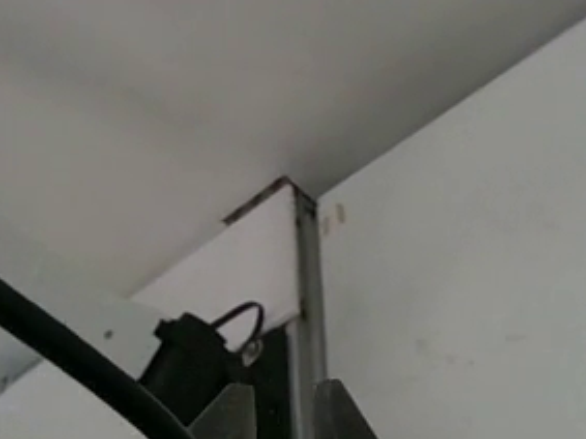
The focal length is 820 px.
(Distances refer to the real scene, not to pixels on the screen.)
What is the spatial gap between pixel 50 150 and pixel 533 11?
0.496 metres

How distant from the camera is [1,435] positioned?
3.311 ft

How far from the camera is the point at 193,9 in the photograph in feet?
2.529

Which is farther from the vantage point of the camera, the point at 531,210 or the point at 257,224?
the point at 257,224

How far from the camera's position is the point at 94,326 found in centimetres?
55.2

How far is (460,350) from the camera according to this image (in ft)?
1.862

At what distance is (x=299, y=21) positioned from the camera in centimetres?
78.5

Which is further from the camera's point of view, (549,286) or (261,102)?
(261,102)

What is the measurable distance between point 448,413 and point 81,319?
254mm

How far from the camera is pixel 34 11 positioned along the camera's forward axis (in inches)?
29.86

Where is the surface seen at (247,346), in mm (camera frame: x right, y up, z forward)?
(-41, -115, 733)

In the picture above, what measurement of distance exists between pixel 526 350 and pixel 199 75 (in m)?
0.438

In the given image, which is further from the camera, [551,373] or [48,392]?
[48,392]

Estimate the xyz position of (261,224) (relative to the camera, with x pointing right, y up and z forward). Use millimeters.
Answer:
(-32, -7, 858)

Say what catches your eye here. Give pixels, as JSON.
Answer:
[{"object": "cord", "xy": [63, 330]}]

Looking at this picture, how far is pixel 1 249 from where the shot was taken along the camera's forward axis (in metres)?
0.519

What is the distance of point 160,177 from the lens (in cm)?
88.4

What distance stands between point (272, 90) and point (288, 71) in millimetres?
26
